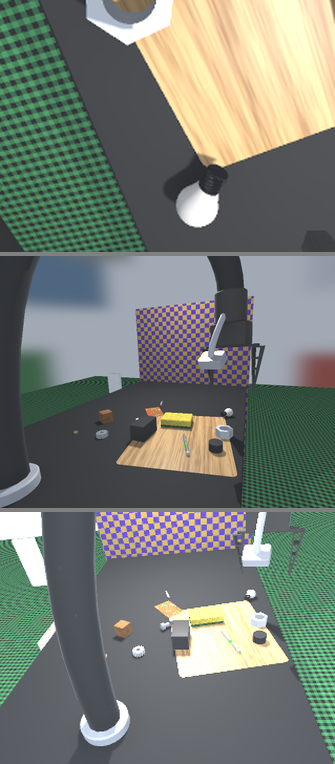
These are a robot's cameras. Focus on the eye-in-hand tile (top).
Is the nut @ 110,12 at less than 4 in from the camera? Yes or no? no
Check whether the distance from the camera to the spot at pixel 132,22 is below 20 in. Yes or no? yes
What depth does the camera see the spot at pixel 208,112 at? 8.5 in
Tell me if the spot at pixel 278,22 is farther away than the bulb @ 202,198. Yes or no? no
